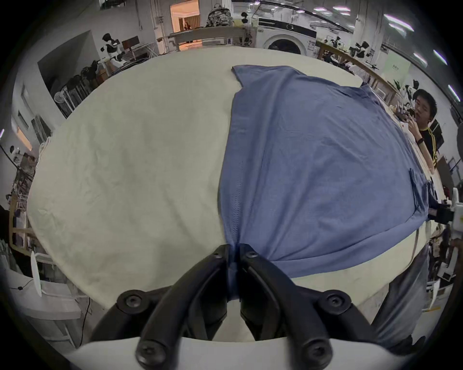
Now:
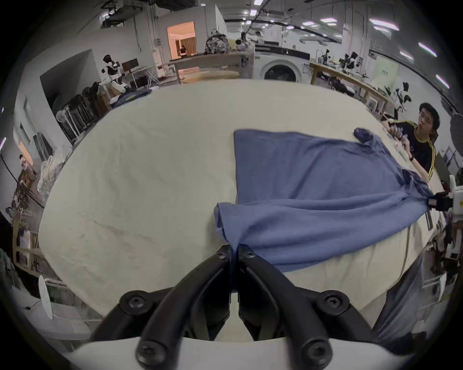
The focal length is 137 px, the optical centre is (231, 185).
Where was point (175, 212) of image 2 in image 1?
[140, 140]
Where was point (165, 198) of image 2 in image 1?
[134, 130]
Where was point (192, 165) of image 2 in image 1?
[170, 100]
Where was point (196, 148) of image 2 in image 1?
[178, 88]
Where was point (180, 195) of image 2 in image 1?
[149, 125]
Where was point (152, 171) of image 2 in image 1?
[130, 111]
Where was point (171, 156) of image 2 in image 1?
[151, 97]
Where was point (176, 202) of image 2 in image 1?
[144, 131]
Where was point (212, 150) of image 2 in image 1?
[194, 88]
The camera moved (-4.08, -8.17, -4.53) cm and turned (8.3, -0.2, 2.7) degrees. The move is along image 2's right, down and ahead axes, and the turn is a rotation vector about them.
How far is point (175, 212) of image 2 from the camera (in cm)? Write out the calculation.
Match in image 1: (140, 140)
Lens distortion: too large to triangulate
Depth ≈ 22.4 cm
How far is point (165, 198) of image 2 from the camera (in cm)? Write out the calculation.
Match in image 1: (134, 130)
Lens distortion: too large to triangulate
Depth ≈ 23.7 cm
